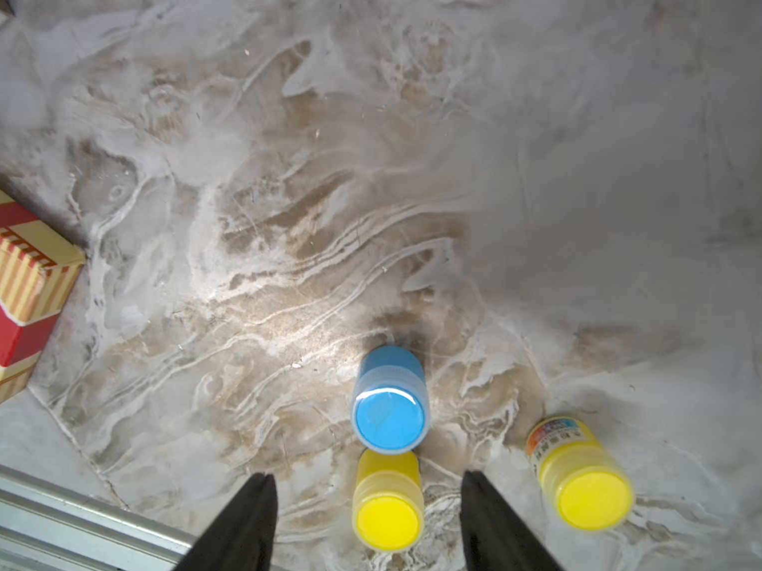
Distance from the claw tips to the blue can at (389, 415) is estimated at 5 centimetres.
